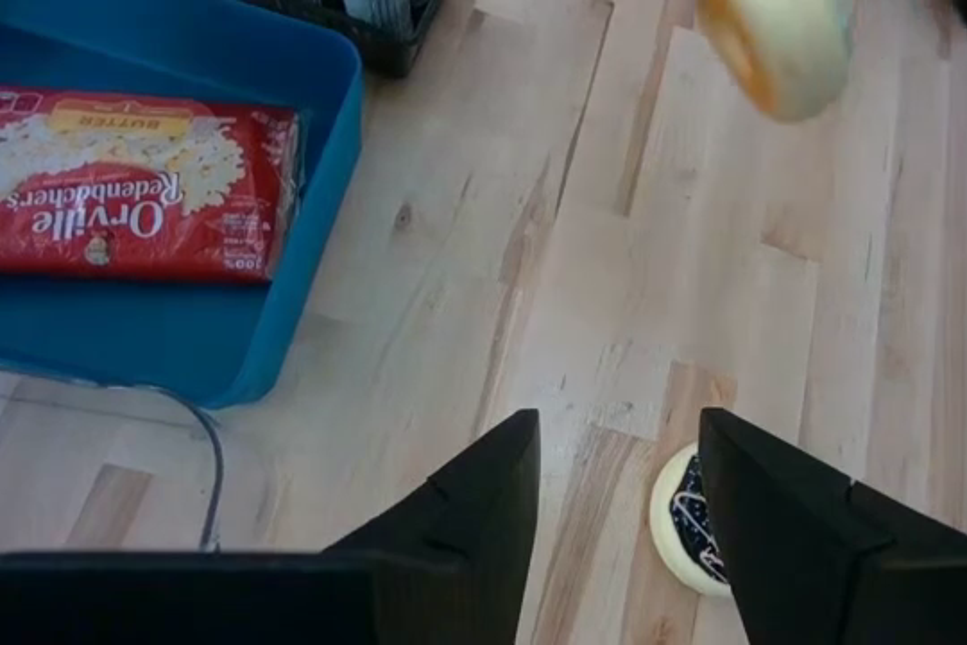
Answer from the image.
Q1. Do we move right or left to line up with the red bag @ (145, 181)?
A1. left

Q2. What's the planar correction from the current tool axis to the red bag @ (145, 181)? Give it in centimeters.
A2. left: 21.7 / up: 2.7

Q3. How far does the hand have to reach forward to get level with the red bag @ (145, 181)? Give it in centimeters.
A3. 18.8

